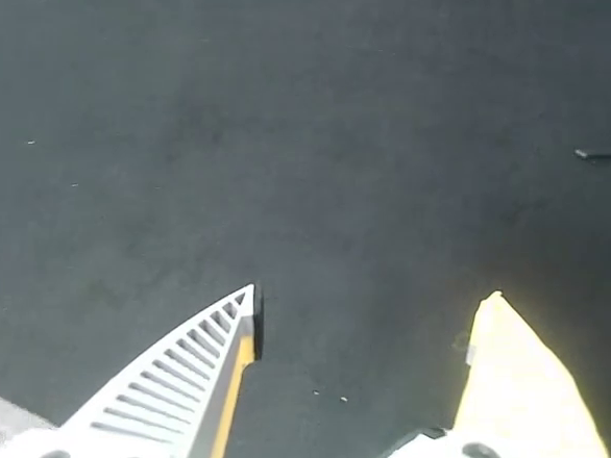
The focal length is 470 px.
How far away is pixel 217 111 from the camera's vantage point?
26.5 cm

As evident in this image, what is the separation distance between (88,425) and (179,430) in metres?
0.015

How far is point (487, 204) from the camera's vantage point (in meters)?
0.237

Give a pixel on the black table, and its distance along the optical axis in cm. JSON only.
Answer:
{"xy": [274, 135], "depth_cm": 25.8}

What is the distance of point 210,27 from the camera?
10.42 inches

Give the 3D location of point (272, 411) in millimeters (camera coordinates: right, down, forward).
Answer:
(-18, 100, 261)

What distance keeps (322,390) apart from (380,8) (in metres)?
0.202

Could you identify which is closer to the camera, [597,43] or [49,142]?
[597,43]

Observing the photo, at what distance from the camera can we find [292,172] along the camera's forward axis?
0.841ft

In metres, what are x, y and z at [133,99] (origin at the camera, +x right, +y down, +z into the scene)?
(-0.101, -0.077, 0.275)

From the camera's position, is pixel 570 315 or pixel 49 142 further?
pixel 49 142

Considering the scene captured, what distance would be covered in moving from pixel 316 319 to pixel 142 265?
0.351 feet

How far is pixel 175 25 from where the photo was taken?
26.9 cm

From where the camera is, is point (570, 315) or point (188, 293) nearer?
point (570, 315)

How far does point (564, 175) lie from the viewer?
0.230m

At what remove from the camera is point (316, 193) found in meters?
0.254

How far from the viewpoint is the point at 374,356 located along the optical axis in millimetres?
250

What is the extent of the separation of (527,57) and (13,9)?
0.304 metres
